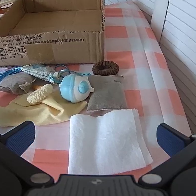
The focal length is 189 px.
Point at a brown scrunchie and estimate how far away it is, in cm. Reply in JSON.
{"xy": [105, 68], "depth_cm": 37.3}
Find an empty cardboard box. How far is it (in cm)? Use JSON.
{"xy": [52, 43], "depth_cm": 34.4}
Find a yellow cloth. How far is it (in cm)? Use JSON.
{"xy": [37, 111], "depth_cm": 29.2}
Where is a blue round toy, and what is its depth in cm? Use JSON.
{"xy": [75, 87], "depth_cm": 29.3}
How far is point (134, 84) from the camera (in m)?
0.344
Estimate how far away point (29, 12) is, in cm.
54.4
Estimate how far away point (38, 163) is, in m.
0.242
